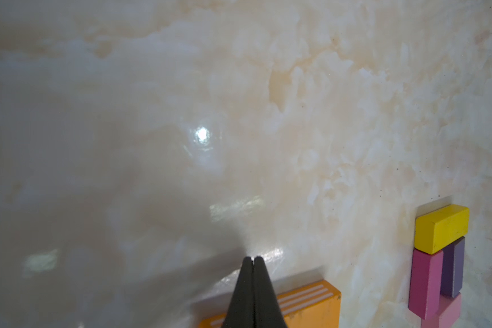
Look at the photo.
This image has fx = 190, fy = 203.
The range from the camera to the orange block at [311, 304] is 0.11 metres.
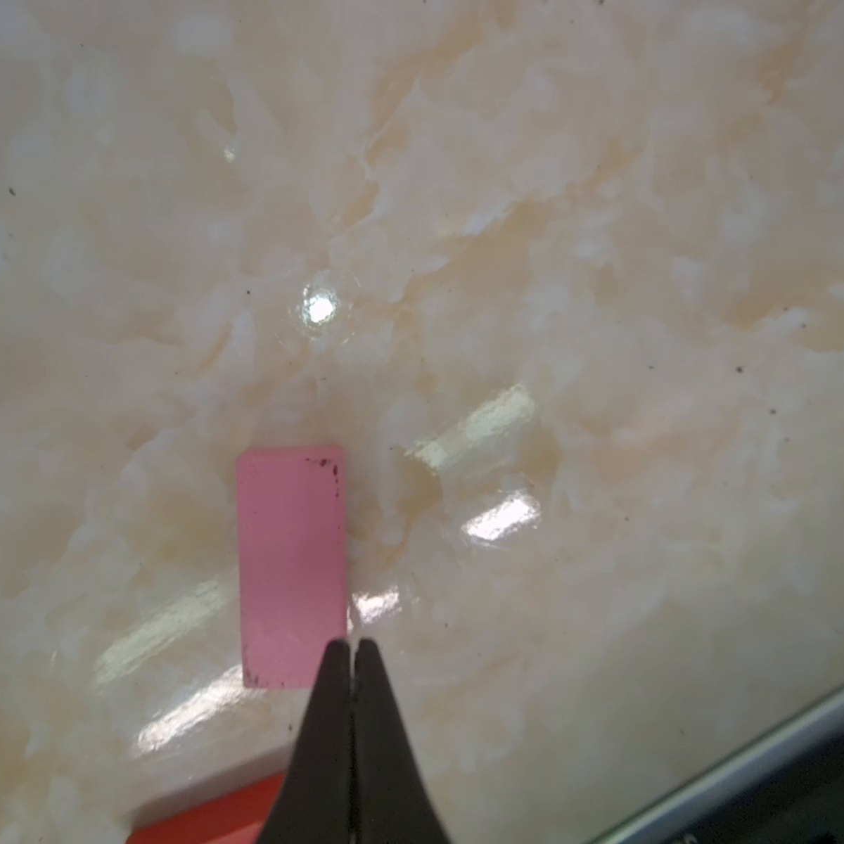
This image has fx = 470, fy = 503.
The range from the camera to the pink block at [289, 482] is 0.13 metres.
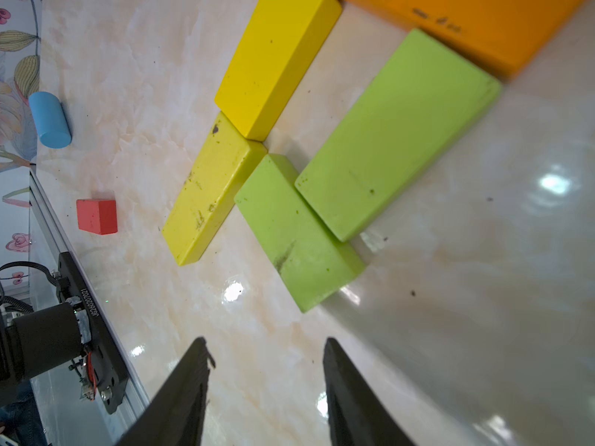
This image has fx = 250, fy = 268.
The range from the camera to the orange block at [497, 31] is 0.06 metres.
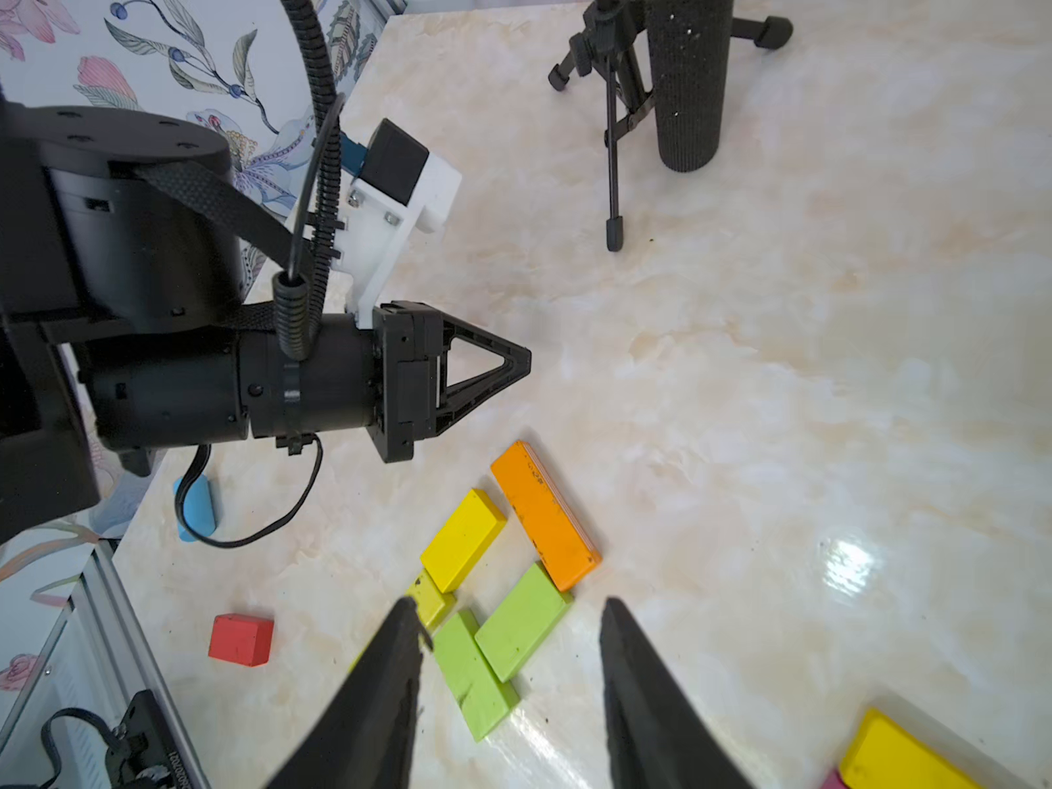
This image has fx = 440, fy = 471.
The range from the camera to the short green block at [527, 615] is 0.26 metres.
